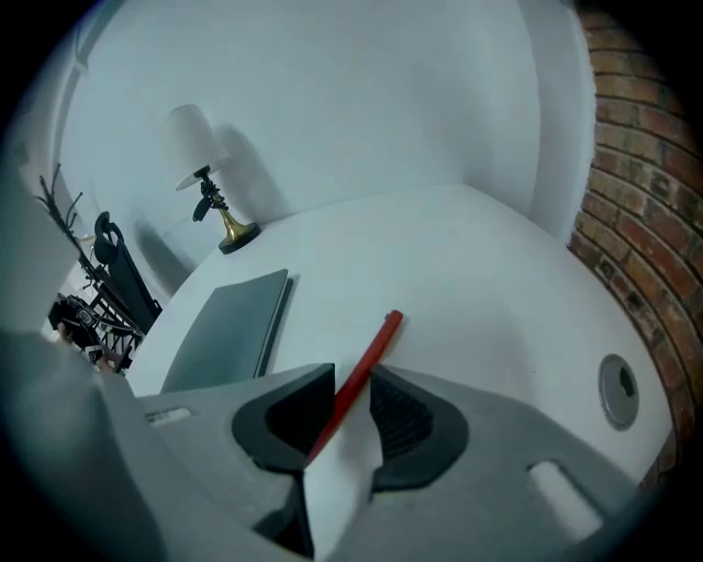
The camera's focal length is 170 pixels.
> How far is the red pencil from where the picture was taken? Reply in plain English.
About 128 millimetres from the camera.
> Need depth of the notebook from the camera. Reply in plain English.
I'd say 171 millimetres.
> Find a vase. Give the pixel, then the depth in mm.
I don't see the vase anywhere in the frame.
